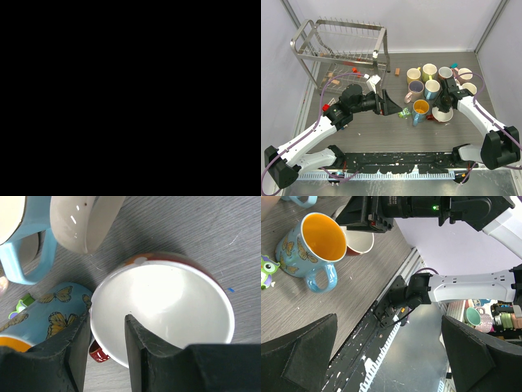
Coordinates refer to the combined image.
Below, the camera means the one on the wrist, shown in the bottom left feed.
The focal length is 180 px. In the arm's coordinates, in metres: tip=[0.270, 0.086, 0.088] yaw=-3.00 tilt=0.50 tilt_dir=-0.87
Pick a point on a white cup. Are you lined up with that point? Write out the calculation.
White cup: pixel (168, 302)
Going straight down, the gripper lands at: (116, 299)
Error right in the image: about 0.052 m
Error up in the image: about -0.011 m
Image right, in the arm's axes = (cos(yaw), sin(yaw)) = (cos(-3.00), sin(-3.00)) = (-0.990, -0.141)
Image up, in the arm's axes = (-sin(yaw), cos(yaw)) = (0.141, -0.990)
Move = error right * image right + error up * image up = 0.052 * (-0.990, -0.141) + (-0.011) * (0.141, -0.990) = (-0.053, 0.004) m
New position = tip + move = (0.270, 0.086) + (-0.053, 0.004) = (0.217, 0.090) m
Length of the move = sqrt((-0.053)^2 + 0.004^2) = 0.053 m
Lined up (within 0.02 m)? 0.053 >= 0.02, so no
